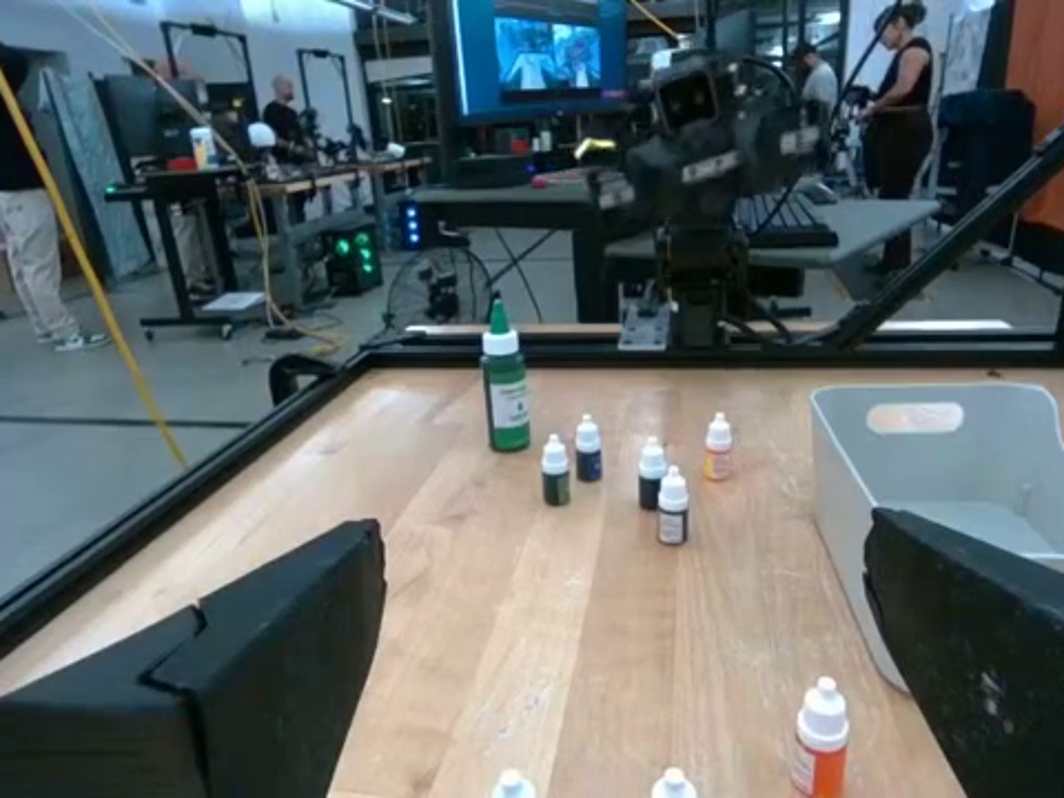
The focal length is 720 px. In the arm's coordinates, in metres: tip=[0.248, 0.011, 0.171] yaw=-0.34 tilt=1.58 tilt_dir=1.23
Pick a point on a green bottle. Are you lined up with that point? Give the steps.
Green bottle: pixel (506, 375)
Going straight down, the gripper lands: below the picture
Error right in the picture ≈ -0.054 m
Error up in the picture ≈ 0.434 m
Picture right, in the arm's axes = (cos(yaw), sin(yaw)) = (cos(-0.34), sin(-0.34)) = (0.943, -0.333)
Picture up, in the arm's axes = (-sin(yaw), cos(yaw)) = (0.333, 0.943)
Move = error right · picture right + error up · picture up = -0.054 · (0.943, -0.333) + 0.434 · (0.333, 0.943) = (0.094, 0.427) m
Target = tip + move = (0.248, 0.011) + (0.094, 0.427) = (0.342, 0.438) m
Distance to move = √(0.094² + 0.427²) = 0.437 m
Lined up (within 0.02 m)? 0.437 ≥ 0.02, so no
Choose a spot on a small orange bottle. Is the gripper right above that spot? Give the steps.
Small orange bottle: pixel (821, 734)
Going straight down, the gripper lands: below the picture
Error right in the picture ≈ 0.080 m
Error up in the picture ≈ 0.109 m
Picture right, in the arm's axes = (cos(yaw), sin(yaw)) = (cos(-0.34), sin(-0.34)) = (0.943, -0.333)
Picture up, in the arm's axes = (-sin(yaw), cos(yaw)) = (0.333, 0.943)
Move = error right · picture right + error up · picture up = 0.080 · (0.943, -0.333) + 0.109 · (0.333, 0.943) = (0.112, 0.076) m
Target = tip + move = (0.248, 0.011) + (0.112, 0.076) = (0.360, 0.087) m
Distance to move = √(0.112² + 0.076²) = 0.135 m
Lined up (within 0.02 m)? 0.135 ≥ 0.02, so no
